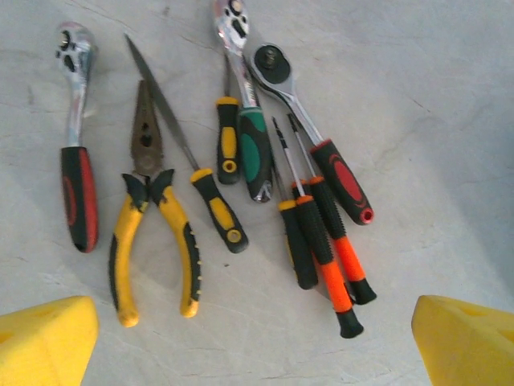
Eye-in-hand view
If the pliers at (x=147, y=144) slid straight toward the gripper, which way would it move across this image, left or right?
[A] left [B] right
B
With only leftward moves allowed in the camera's view, which of the pliers at (x=147, y=144) or the yellow-and-black screwdriver at (x=227, y=104) should be moved to close the gap between them?
[A] the yellow-and-black screwdriver [B] the pliers
A
